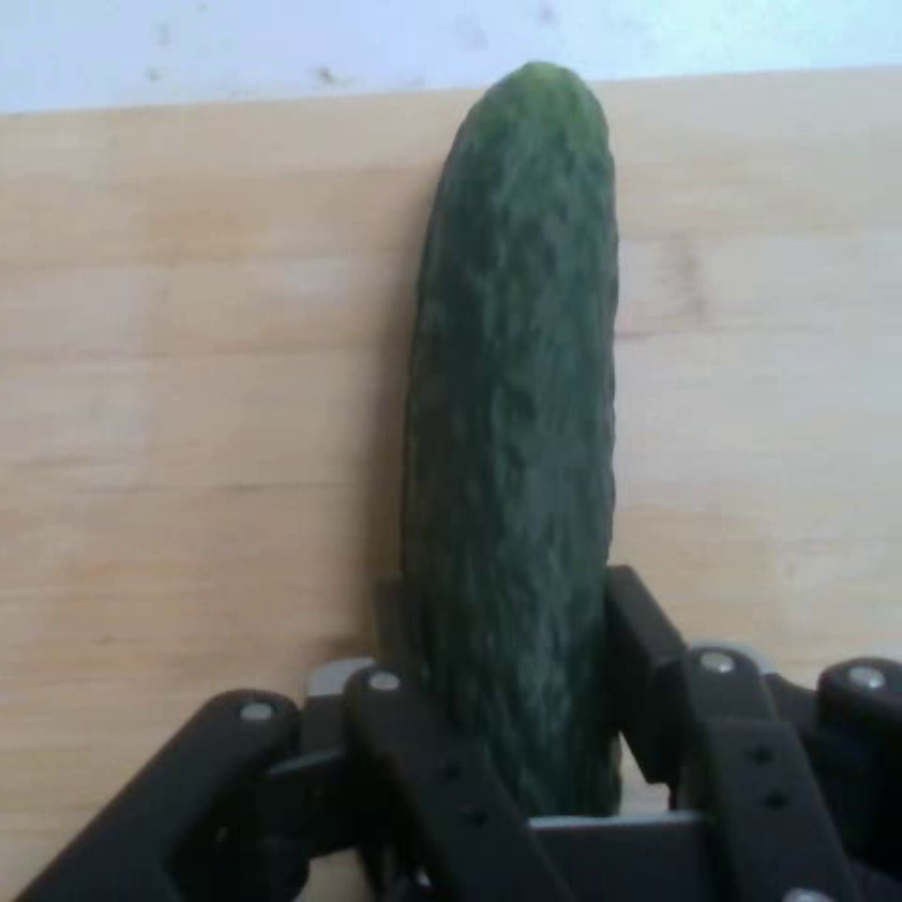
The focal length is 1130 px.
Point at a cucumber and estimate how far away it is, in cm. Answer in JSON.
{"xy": [508, 521], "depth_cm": 16.8}
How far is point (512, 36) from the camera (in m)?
0.296
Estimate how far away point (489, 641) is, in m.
0.161
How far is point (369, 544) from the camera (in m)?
0.230
